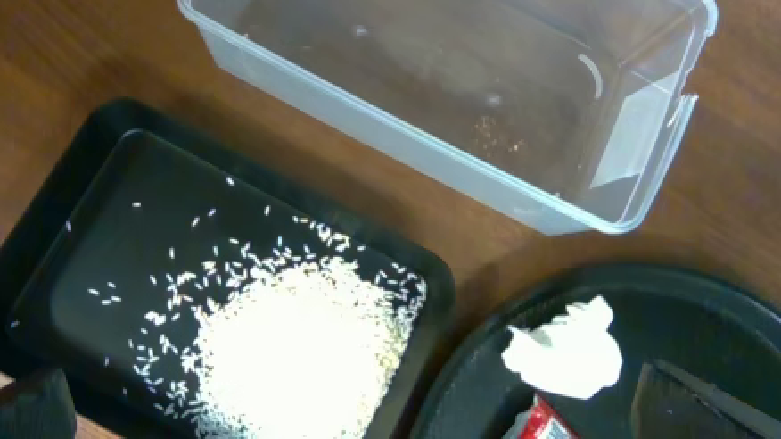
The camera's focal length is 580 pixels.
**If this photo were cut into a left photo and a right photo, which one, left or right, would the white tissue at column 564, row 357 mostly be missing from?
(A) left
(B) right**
A

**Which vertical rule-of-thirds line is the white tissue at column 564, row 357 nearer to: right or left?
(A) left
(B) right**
B

